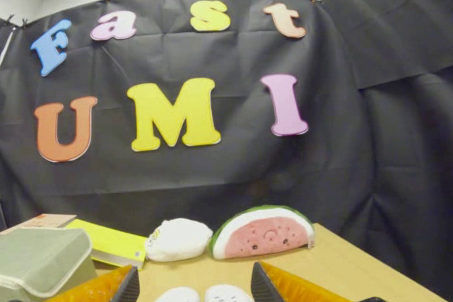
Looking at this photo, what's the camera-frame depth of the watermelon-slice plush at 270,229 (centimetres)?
55.7

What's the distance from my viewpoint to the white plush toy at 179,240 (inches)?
22.6

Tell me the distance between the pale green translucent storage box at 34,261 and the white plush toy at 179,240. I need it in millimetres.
377

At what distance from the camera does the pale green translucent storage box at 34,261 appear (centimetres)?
26.0

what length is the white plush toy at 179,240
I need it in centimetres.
19.0

